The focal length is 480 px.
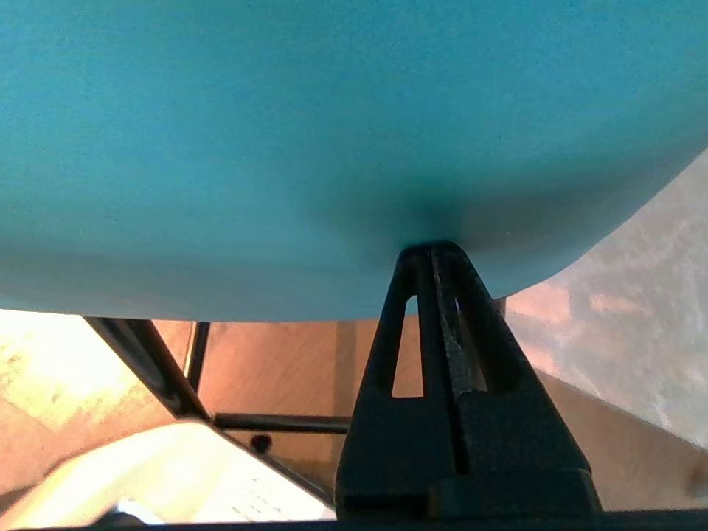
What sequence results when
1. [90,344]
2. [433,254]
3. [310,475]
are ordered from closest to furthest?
[433,254]
[310,475]
[90,344]

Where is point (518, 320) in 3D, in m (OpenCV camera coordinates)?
(0.277, 0.092, 0.776)

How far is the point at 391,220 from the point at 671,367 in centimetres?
78.9

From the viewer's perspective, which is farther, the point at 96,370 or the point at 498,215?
the point at 96,370

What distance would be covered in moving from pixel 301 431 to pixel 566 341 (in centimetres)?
44.4

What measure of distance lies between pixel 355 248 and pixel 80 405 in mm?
827

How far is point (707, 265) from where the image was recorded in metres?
0.78

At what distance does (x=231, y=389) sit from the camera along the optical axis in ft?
2.55

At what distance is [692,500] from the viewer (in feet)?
2.02

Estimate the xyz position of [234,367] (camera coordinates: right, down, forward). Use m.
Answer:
(-0.195, 0.168, 0.797)

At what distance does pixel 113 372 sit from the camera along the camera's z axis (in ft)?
2.66

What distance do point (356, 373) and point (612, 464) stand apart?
401mm

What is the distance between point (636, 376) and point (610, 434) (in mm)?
106

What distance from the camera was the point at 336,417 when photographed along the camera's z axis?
2.391ft

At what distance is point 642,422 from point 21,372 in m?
1.00

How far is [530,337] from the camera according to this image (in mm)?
758

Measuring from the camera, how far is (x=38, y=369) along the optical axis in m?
0.83

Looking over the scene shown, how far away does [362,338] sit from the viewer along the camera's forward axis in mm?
792

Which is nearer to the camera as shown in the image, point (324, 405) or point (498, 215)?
point (498, 215)

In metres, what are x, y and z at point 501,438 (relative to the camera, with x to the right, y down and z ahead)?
(0.022, 0.026, 0.068)

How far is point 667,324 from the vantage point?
2.423ft

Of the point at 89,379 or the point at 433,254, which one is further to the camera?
the point at 89,379

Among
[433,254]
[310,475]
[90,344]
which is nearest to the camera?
[433,254]
